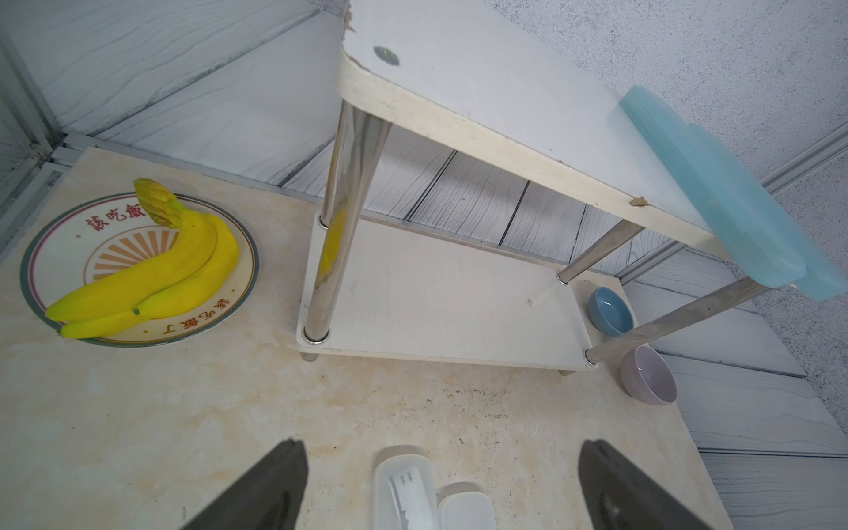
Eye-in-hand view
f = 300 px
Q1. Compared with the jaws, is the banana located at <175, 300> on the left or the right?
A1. left

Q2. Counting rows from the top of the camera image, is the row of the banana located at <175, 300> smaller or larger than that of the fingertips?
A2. smaller

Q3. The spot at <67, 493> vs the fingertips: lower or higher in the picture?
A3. lower

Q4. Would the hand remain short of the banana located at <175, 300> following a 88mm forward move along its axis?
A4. yes

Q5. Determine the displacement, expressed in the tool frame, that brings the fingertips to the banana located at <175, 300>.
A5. left: 265mm / down: 65mm / forward: 200mm

